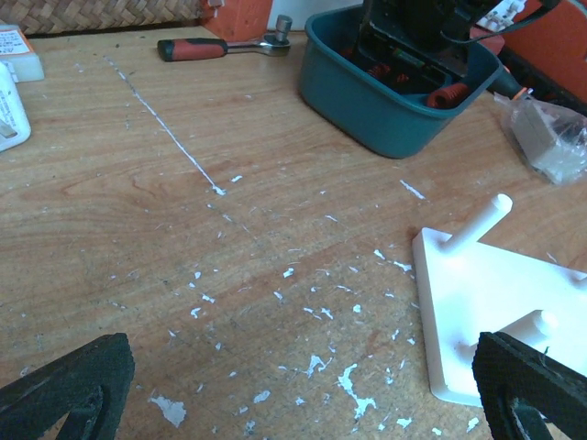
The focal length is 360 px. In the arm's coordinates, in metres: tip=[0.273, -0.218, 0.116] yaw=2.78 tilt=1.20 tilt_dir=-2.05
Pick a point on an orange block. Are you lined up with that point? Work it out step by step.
Orange block: at (239, 20)
Going straight down, the gripper lands at: (242, 432)
Gap right in the picture ~ -0.053 m
Gap up in the picture ~ 0.366 m
Picture right, in the arm's axes = (cos(yaw), sin(yaw)) = (cos(2.78), sin(2.78)) = (-0.935, 0.354)
Picture up, in the arm's axes = (-sin(yaw), cos(yaw)) = (-0.354, -0.935)
Move = gap right * picture right + gap up * picture up = -0.053 * (-0.935, 0.354) + 0.366 * (-0.354, -0.935) = (-0.080, -0.361) m
Target = tip + move = (0.273, -0.218) + (-0.080, -0.361) = (0.193, -0.579) m
Distance to move = sqrt((-0.080)**2 + (-0.361)**2) = 0.370 m
Lined up (within 0.02 m)? 0.370 >= 0.02, so no
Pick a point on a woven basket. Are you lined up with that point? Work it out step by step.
Woven basket: at (35, 16)
Going straight down, the gripper lands at: (242, 432)
Gap right in the picture ~ -0.202 m
Gap up in the picture ~ 0.268 m
Picture right, in the arm's axes = (cos(yaw), sin(yaw)) = (cos(2.78), sin(2.78)) = (-0.935, 0.354)
Picture up, in the arm's axes = (-sin(yaw), cos(yaw)) = (-0.354, -0.935)
Move = gap right * picture right + gap up * picture up = -0.202 * (-0.935, 0.354) + 0.268 * (-0.354, -0.935) = (0.094, -0.322) m
Target = tip + move = (0.273, -0.218) + (0.094, -0.322) = (0.367, -0.540) m
Distance to move = sqrt(0.094**2 + (-0.322)**2) = 0.335 m
Lined up (within 0.02 m)? 0.335 >= 0.02, so no
